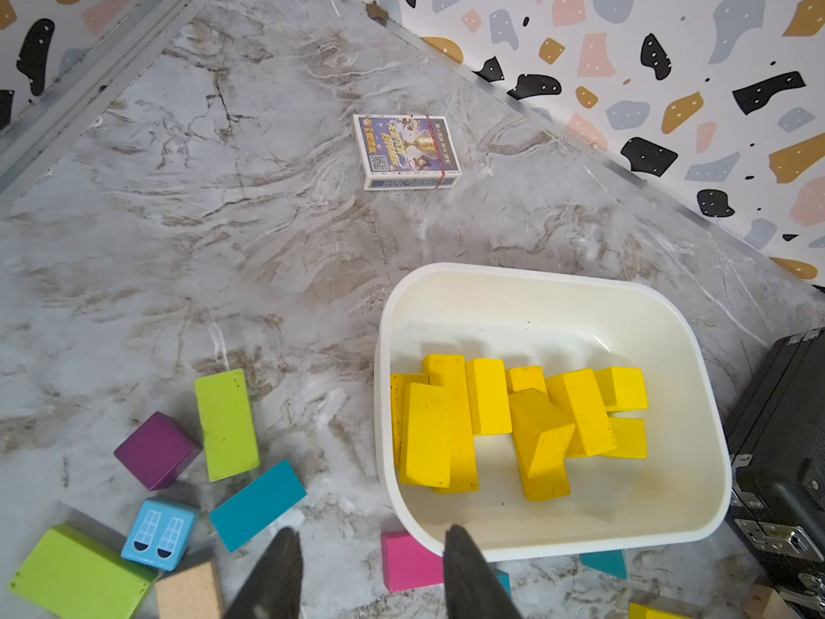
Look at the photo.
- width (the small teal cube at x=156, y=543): 2.9 centimeters
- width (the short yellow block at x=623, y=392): 3.3 centimeters
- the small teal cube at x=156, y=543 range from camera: 20.0 centimeters
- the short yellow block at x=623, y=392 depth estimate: 28.2 centimeters
